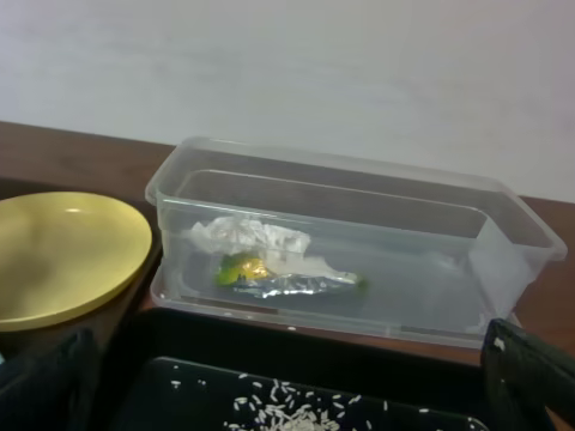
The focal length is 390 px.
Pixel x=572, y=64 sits 20.4 inches from the camera.
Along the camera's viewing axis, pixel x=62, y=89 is 22.8 inches out.
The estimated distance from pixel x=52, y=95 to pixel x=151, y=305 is 17.7 inches.
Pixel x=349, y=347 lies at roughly 10.5 inches from the camera.
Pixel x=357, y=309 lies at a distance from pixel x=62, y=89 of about 21.3 inches.
